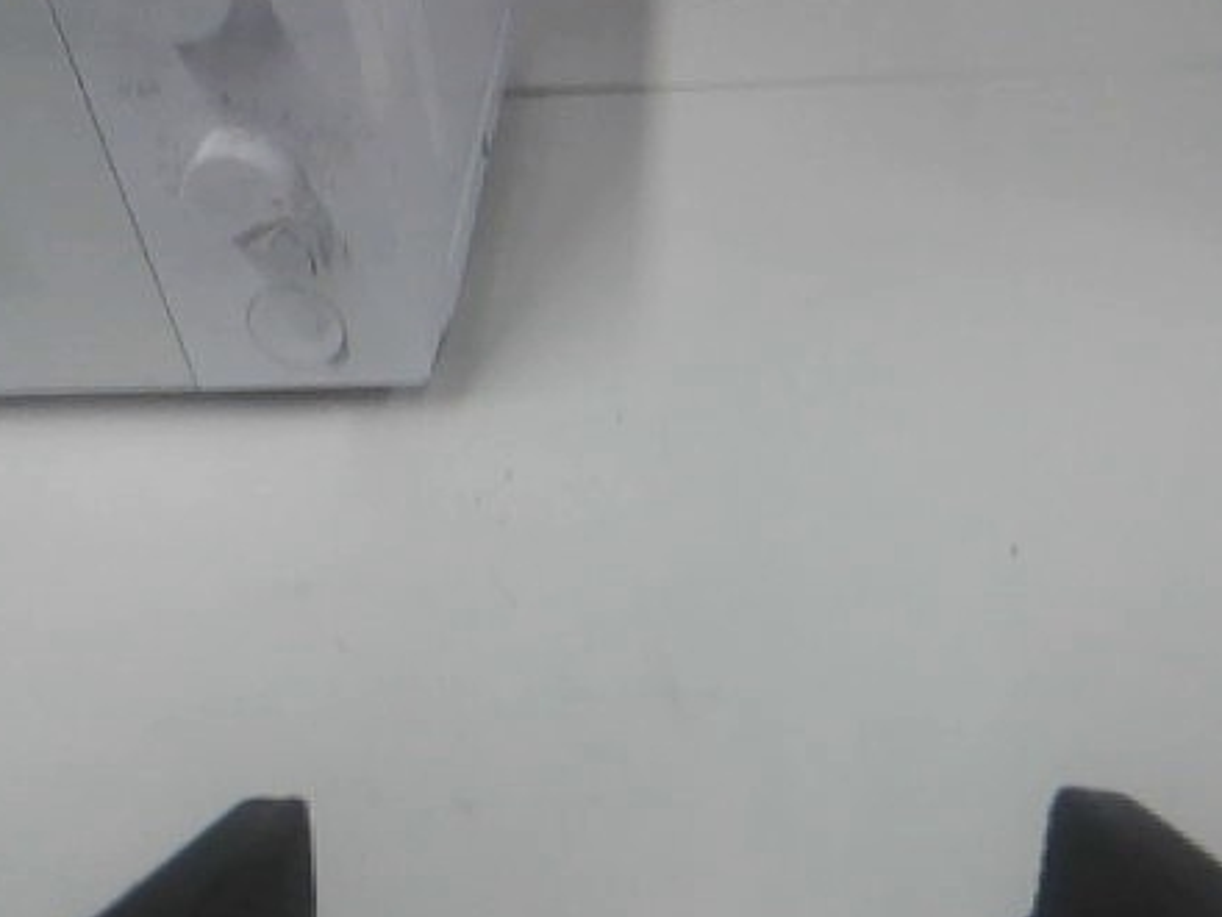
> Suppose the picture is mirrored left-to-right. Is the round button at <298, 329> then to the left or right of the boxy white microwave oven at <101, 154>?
left
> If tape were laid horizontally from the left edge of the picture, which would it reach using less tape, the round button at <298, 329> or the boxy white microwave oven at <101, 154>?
the boxy white microwave oven
